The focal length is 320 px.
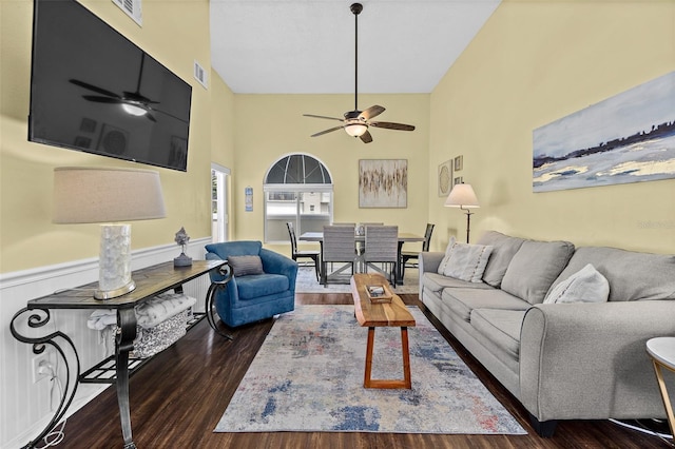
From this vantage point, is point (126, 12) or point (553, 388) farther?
point (126, 12)

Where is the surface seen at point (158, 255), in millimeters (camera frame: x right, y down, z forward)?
(-1561, 272, 2820)

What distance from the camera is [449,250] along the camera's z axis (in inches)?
153

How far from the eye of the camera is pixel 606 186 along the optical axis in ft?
7.95

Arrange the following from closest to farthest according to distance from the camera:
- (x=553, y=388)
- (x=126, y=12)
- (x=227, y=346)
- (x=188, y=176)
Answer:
(x=553, y=388) < (x=126, y=12) < (x=227, y=346) < (x=188, y=176)

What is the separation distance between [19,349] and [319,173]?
220 inches

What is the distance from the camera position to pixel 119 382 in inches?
66.7

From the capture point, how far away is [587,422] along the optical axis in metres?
1.87

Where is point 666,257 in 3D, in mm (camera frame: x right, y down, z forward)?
(1881, 190, 1849)

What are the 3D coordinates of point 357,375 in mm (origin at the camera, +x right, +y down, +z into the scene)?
(142, 1104, 2355)

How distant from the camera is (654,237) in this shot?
2084mm

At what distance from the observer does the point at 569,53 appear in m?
2.79

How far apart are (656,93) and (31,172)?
369cm

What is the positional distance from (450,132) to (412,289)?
2.81m

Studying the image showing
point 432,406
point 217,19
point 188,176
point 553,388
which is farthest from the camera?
point 217,19

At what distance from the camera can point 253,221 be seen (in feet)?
22.5

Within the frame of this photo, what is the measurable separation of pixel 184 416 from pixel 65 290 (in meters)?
1.00

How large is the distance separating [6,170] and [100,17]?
1263mm

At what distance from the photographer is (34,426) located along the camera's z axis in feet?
5.60

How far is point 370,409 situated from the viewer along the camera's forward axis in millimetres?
1974

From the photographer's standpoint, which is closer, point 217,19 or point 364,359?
point 364,359

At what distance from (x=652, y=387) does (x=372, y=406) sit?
149cm

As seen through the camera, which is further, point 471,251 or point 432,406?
point 471,251
